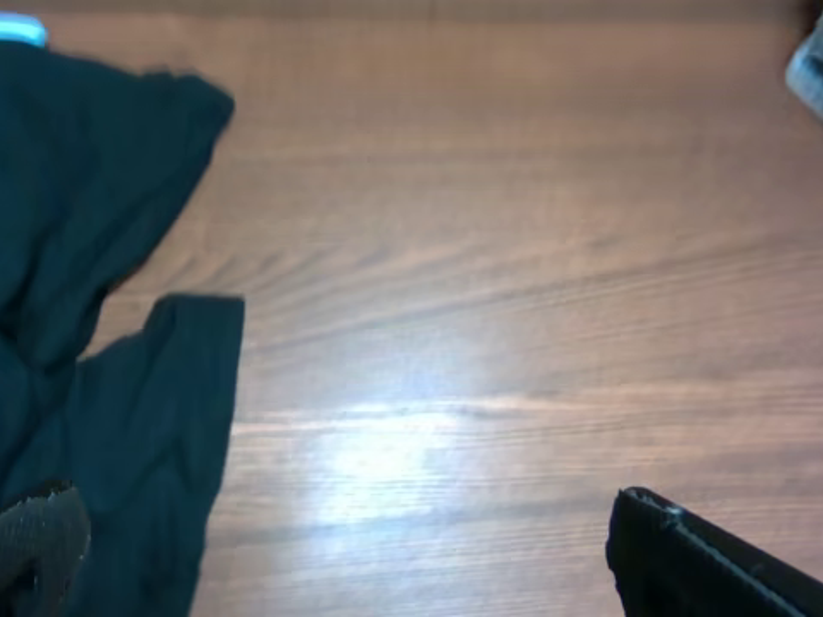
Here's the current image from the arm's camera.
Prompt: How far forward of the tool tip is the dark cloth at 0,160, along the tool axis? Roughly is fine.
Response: 33 centimetres

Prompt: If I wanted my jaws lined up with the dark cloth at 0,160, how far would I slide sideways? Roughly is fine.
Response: Left by 25 centimetres

